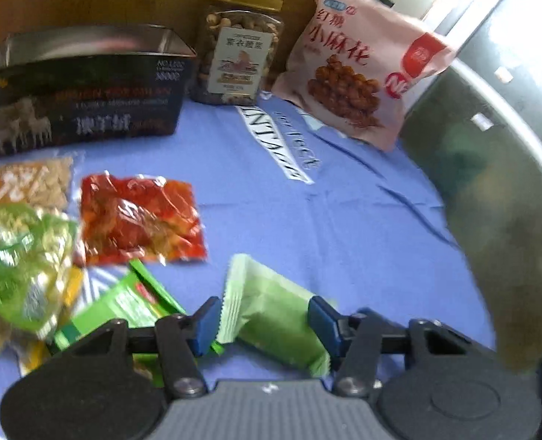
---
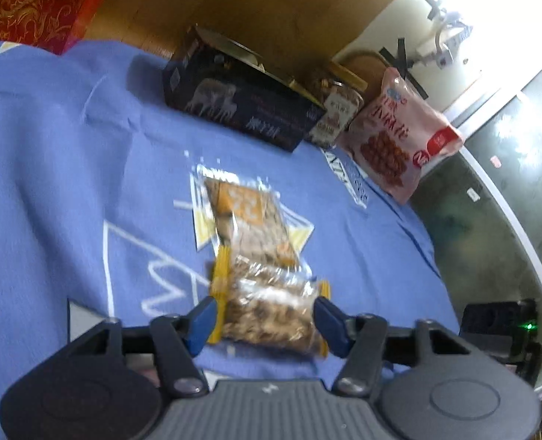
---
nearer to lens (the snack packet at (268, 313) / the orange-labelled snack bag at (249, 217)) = the snack packet
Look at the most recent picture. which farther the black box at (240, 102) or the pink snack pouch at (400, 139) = the pink snack pouch
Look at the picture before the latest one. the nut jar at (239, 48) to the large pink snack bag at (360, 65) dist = 169 mm
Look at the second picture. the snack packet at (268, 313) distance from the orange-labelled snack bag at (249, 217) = 82 mm
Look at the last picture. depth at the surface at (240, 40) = 393 mm
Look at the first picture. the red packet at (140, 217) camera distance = 164 mm
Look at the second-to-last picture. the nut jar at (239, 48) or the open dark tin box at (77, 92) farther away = the nut jar
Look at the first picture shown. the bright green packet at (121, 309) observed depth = 122 mm
